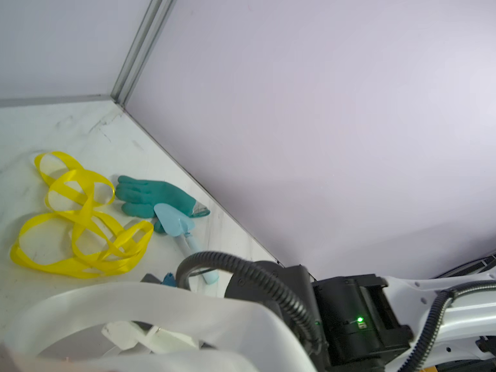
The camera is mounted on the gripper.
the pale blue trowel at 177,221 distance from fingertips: 41.3 cm
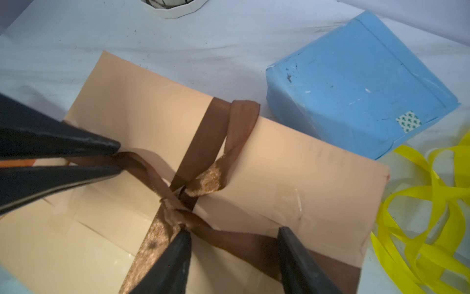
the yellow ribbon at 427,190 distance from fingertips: 25.4 cm
